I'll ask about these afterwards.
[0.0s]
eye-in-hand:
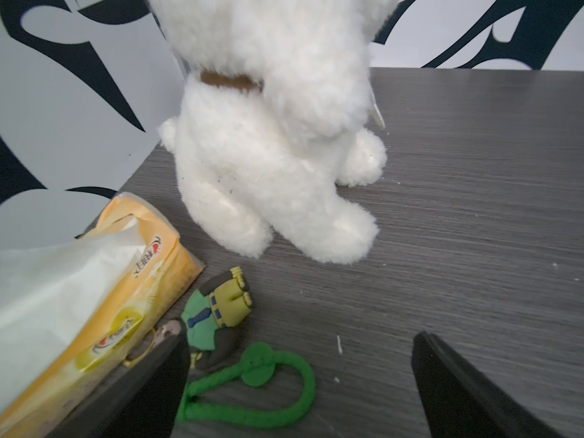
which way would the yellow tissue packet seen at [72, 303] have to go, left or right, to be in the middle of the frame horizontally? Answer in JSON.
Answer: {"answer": "right"}
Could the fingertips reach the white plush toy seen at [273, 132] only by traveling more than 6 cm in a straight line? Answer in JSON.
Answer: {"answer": true}
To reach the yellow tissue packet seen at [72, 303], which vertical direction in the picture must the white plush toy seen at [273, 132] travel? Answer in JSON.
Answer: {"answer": "down"}
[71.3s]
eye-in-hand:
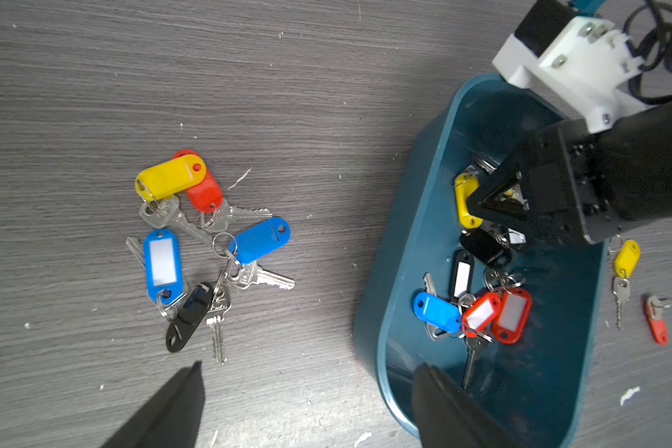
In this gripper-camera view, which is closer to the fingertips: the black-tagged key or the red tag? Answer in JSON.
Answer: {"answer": "black-tagged key"}
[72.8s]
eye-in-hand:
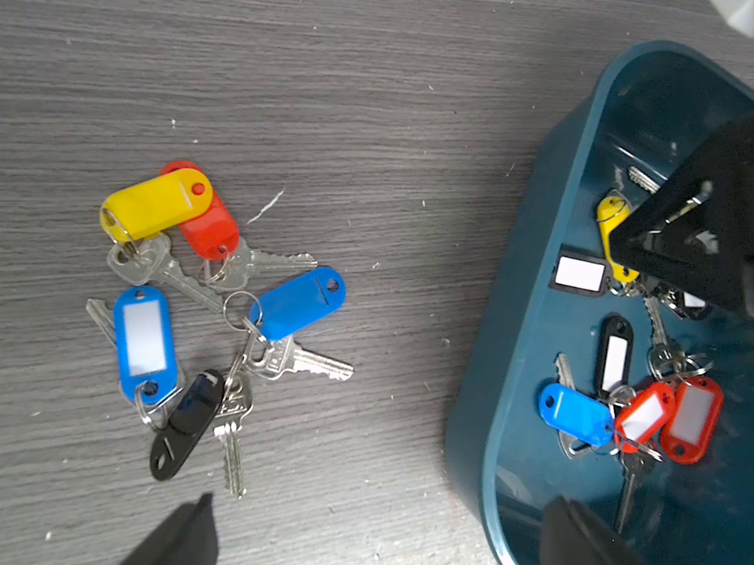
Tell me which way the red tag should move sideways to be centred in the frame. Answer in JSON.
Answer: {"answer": "left"}
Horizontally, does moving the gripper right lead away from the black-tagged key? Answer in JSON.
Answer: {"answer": true}
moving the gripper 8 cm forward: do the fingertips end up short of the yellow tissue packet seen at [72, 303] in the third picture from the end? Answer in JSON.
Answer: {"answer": false}
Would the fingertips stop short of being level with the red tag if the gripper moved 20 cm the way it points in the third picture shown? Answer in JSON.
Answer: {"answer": false}
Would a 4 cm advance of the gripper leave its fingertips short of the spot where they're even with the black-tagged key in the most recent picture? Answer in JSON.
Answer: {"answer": true}
